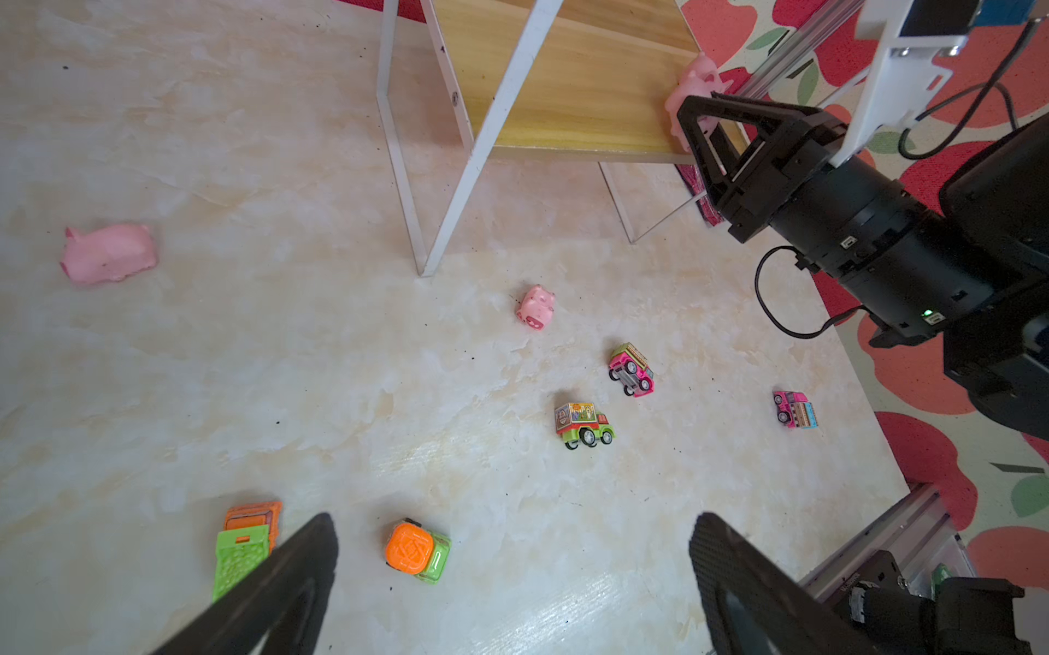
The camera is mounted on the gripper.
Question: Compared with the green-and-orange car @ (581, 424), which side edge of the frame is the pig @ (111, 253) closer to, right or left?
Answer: Left.

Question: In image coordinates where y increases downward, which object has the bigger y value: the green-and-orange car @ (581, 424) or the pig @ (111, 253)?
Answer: The green-and-orange car.

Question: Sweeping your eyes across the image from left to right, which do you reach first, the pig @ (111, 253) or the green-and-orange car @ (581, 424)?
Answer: The pig.

